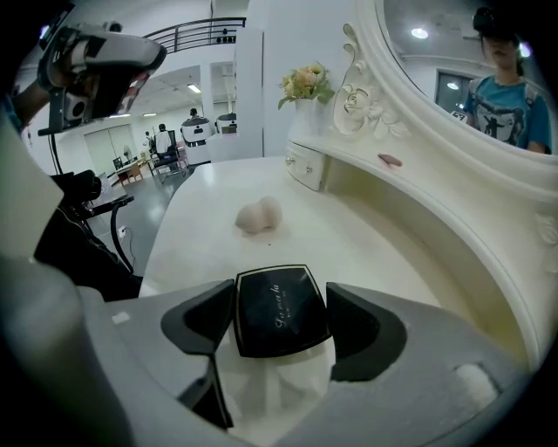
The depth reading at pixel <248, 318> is 0.082 metres.
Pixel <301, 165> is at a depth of 0.268 metres.
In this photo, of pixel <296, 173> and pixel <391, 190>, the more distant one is pixel <296, 173>.
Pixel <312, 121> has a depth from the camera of 0.363 metres.
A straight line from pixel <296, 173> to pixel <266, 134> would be 1.159 metres long.
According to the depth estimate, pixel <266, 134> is 1.176 metres from the camera.
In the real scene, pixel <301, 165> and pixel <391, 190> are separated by 0.187 metres, point to point.
